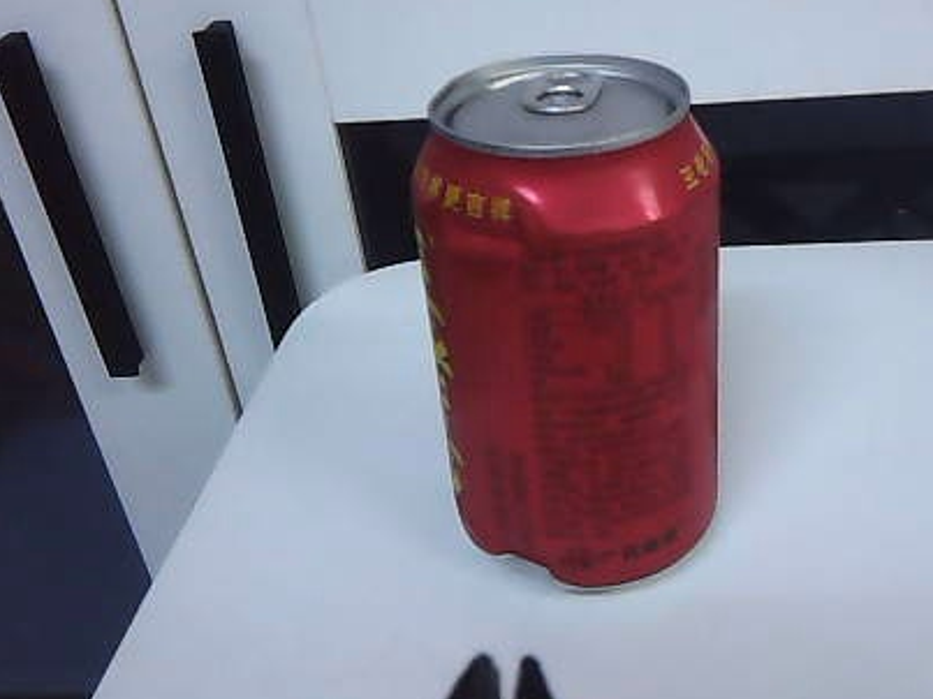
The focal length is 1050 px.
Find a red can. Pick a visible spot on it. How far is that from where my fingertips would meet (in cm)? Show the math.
Where the fingertips would meet: at (498, 677), depth ≈ 9.6 cm
Red can: at (566, 177), depth ≈ 19.1 cm
Ahead = object depth − fingertip depth = 19.1 − 9.6 = 9.5 cm
Right of the fingertips ≈ 0.3 cm
Down from the fingertips ≈ -5.4 cm
Distance = √(ahead² + right² + down²) = √(9.5² + 0.3² + (-5.4)²) = 10.9 cm
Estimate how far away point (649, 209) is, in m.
0.195
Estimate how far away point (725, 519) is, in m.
0.262
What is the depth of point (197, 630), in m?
0.243
